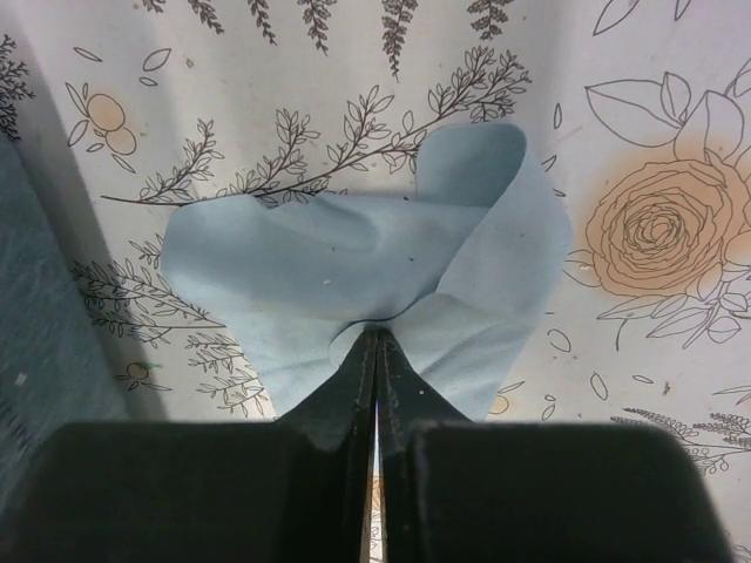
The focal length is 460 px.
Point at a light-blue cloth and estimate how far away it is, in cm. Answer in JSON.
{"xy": [452, 269], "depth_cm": 13.0}
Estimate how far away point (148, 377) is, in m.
0.172
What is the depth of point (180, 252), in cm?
13.9
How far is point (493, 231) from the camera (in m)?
0.124
